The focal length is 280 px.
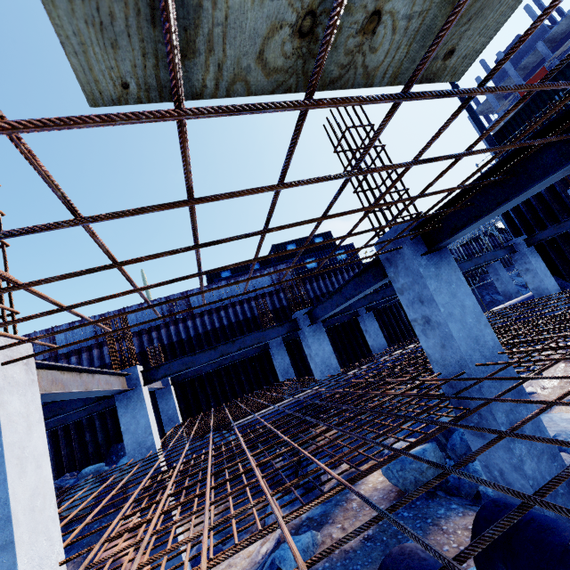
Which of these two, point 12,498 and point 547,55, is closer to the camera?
point 12,498

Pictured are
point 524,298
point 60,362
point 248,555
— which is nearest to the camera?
point 248,555

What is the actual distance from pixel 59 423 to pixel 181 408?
19.2 ft

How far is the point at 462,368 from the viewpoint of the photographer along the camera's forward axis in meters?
3.46

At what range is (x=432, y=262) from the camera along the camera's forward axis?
3750 mm

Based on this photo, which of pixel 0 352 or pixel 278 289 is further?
pixel 278 289

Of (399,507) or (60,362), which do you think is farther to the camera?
(60,362)

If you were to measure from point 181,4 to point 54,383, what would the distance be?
4.56 meters

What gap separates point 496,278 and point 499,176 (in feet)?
62.0

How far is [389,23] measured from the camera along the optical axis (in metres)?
1.04

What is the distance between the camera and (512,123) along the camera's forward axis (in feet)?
46.5

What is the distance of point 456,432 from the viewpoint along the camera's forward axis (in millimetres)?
5844

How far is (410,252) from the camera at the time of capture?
3.73 m

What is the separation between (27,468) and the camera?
7.79ft

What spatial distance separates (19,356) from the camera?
270 centimetres

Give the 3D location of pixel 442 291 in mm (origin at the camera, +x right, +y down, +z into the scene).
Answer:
(2004, 85, 3633)

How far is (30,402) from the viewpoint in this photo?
267 centimetres

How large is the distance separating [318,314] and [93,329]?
1655cm

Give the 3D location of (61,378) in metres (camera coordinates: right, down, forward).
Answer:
(-3.11, 1.31, 3.97)

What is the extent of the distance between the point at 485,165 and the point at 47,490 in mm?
4644

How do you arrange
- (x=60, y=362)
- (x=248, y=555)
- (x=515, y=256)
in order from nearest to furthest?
(x=248, y=555), (x=515, y=256), (x=60, y=362)

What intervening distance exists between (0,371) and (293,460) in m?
2.66

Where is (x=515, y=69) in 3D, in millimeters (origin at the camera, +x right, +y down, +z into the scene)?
(35619, -33277, 44094)
